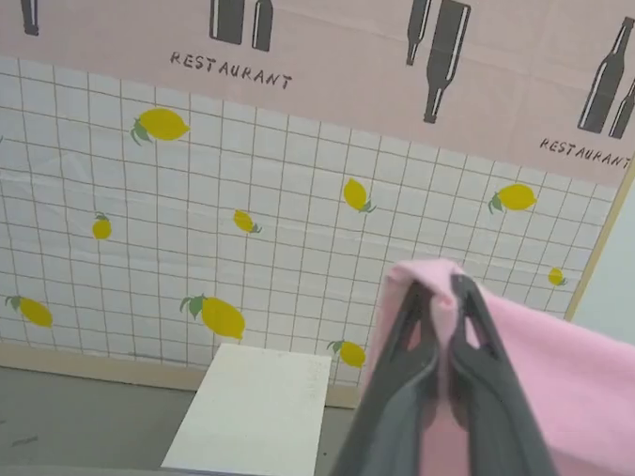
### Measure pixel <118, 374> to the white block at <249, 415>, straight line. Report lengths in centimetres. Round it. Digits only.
35

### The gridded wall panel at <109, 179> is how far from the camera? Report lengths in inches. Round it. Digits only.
33

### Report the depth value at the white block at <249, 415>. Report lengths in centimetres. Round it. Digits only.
81

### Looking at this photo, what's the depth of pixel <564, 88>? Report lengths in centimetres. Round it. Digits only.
69

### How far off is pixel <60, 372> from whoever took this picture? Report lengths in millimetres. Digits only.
1031

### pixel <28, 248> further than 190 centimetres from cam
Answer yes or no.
No.

